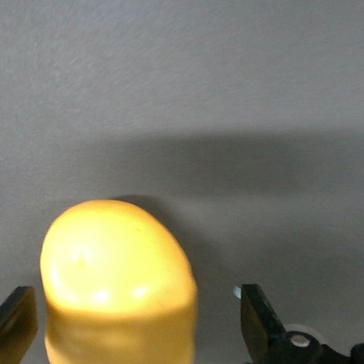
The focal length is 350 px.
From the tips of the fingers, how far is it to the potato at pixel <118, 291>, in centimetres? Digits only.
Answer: 4.2
